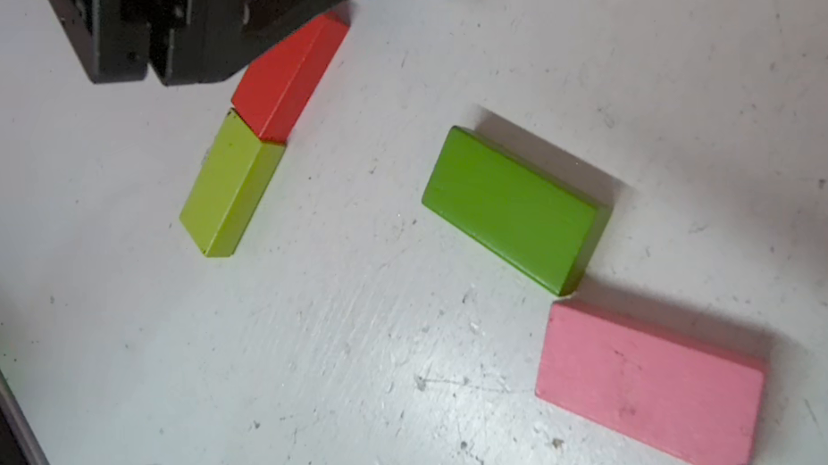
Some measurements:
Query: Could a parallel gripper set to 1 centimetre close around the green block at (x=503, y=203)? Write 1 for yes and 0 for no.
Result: 0
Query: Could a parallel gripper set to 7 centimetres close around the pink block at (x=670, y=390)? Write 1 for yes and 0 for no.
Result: 1
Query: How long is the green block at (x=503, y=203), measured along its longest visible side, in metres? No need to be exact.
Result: Roughly 0.06 metres.
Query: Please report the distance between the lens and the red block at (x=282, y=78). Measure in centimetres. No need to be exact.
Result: Roughly 26 centimetres.
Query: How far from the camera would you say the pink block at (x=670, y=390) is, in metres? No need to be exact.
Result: Roughly 0.17 metres.
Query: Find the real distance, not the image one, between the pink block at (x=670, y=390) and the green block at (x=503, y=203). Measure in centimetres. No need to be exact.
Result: Roughly 7 centimetres.
